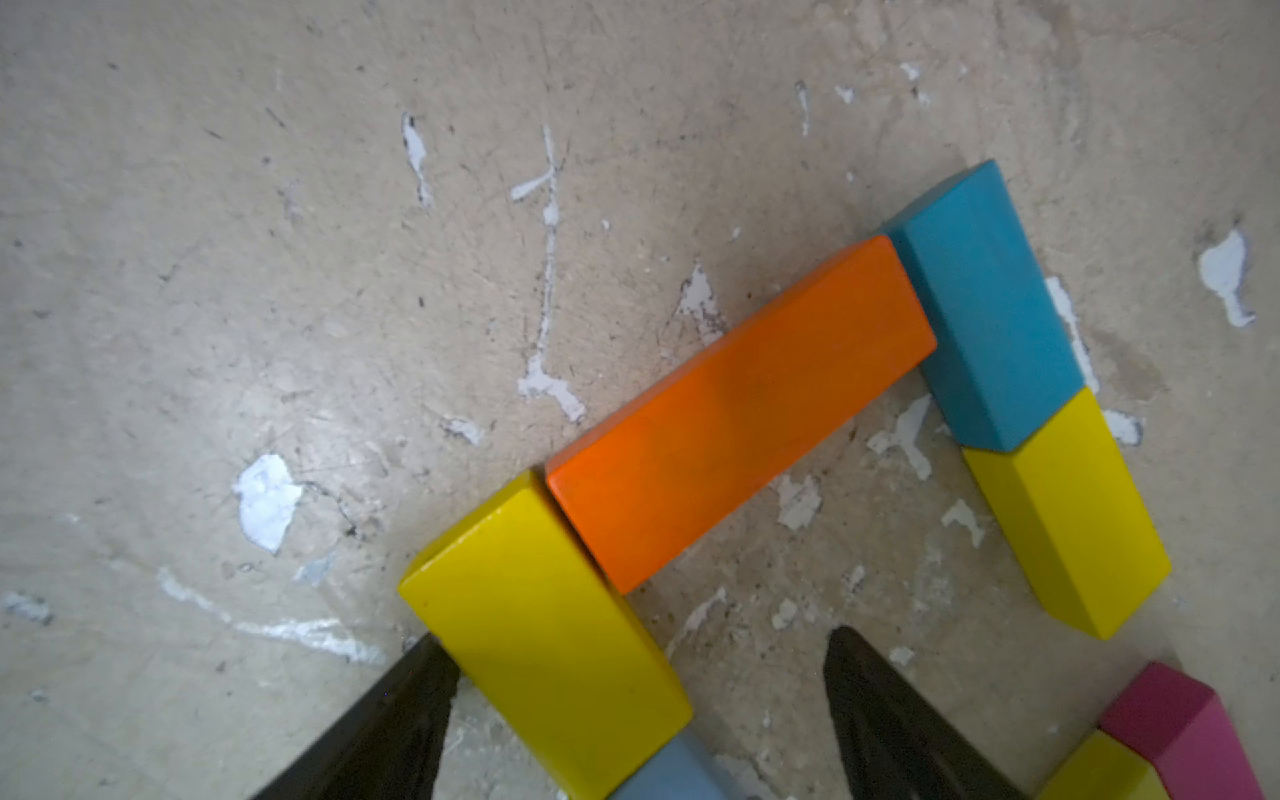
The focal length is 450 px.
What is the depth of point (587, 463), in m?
0.089
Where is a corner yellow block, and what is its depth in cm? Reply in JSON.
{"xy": [546, 625], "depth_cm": 8.8}
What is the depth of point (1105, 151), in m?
0.130
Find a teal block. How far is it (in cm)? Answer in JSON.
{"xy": [985, 311], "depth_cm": 10.6}
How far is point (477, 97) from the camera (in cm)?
9.4
